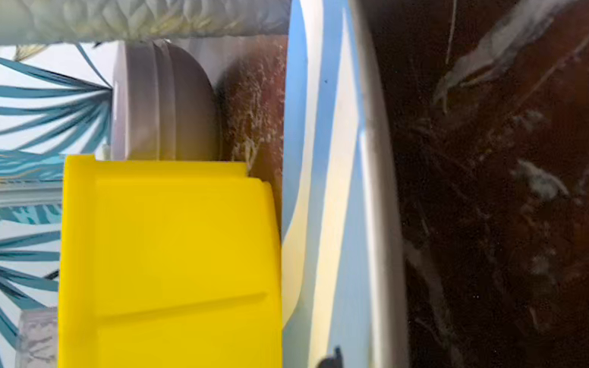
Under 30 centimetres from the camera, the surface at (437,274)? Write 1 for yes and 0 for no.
1
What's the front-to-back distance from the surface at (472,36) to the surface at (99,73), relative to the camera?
59.7 centimetres
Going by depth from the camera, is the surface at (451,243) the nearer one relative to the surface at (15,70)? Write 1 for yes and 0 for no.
1
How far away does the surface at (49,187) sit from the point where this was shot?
100.7 centimetres
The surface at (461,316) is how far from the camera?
14.6 centimetres
